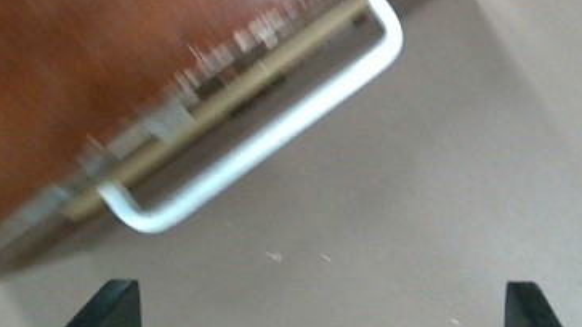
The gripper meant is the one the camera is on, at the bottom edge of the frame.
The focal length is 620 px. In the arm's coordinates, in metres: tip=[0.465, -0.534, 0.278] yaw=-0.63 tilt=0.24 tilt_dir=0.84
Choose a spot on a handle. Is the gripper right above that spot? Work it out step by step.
Handle: pixel (332, 92)
Spot straight below the gripper: (339, 226)
Gap right in the picture: about 0.000 m
Gap up in the picture: about 0.078 m
Picture right, in the arm's axes = (cos(yaw), sin(yaw)) = (cos(-0.63), sin(-0.63)) = (0.808, -0.589)
Picture up, in the arm's axes = (-sin(yaw), cos(yaw)) = (0.589, 0.808)
Move = gap right * picture right + gap up * picture up = 0.000 * (0.808, -0.589) + 0.078 * (0.589, 0.808) = (0.046, 0.063) m
Target = tip + move = (0.465, -0.534) + (0.046, 0.063) = (0.511, -0.471) m
Distance to move = sqrt(0.046^2 + 0.063^2) = 0.078 m
Lined up (within 0.02 m)? 0.078 >= 0.02, so no
